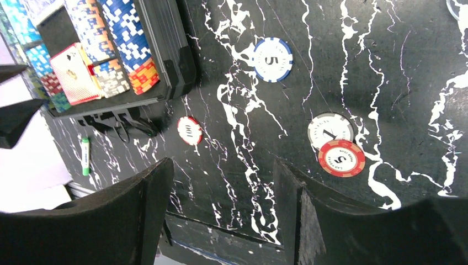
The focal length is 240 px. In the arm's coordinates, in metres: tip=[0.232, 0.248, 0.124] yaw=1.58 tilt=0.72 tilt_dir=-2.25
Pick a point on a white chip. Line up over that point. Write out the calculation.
White chip: pixel (189, 128)
Going straight down, the gripper lands at: (288, 112)
Gap right in the picture ≈ -0.129 m
Gap up in the picture ≈ -0.047 m
Picture right, in the arm's axes = (cos(yaw), sin(yaw)) = (cos(1.58), sin(1.58)) = (-0.009, 1.000)
Picture up, in the arm's axes = (-sin(yaw), cos(yaw)) = (-1.000, -0.009)
Move = gap right * picture right + gap up * picture up = -0.129 * (-0.009, 1.000) + (-0.047) * (-1.000, -0.009) = (0.048, -0.129) m
Target = tip + move = (0.232, 0.248) + (0.048, -0.129) = (0.280, 0.119) m
Length of the move = sqrt(0.048^2 + (-0.129)^2) = 0.138 m
Lined up before the move (within 0.02 m)? 0.138 >= 0.02, so no
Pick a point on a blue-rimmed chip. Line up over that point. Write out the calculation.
Blue-rimmed chip: pixel (272, 59)
Going straight down, the gripper lands at: (288, 112)
Gap right in the picture ≈ -0.019 m
Gap up in the picture ≈ 0.048 m
Picture right, in the arm's axes = (cos(yaw), sin(yaw)) = (cos(1.58), sin(1.58)) = (-0.009, 1.000)
Picture up, in the arm's axes = (-sin(yaw), cos(yaw)) = (-1.000, -0.009)
Move = gap right * picture right + gap up * picture up = -0.019 * (-0.009, 1.000) + 0.048 * (-1.000, -0.009) = (-0.048, -0.019) m
Target = tip + move = (0.232, 0.248) + (-0.048, -0.019) = (0.184, 0.229) m
Length of the move = sqrt((-0.048)^2 + (-0.019)^2) = 0.052 m
Lined up before the move (within 0.02 m)? 0.052 >= 0.02, so no
